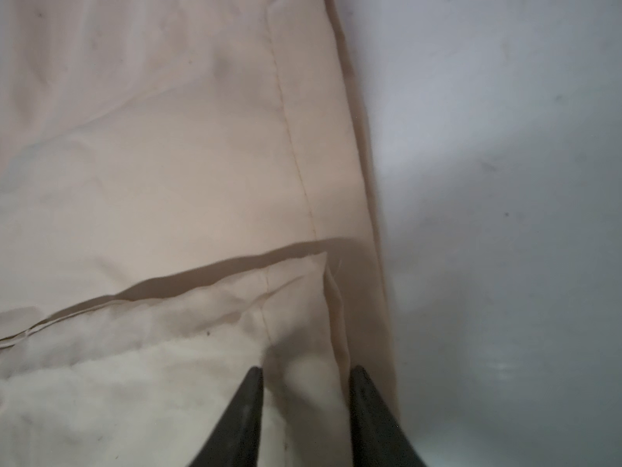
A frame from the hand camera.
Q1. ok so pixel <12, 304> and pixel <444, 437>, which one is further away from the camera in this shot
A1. pixel <12, 304>

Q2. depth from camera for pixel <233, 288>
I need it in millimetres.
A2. 107

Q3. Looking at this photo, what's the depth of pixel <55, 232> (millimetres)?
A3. 148

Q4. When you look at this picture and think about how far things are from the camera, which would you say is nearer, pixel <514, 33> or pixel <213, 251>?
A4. pixel <514, 33>

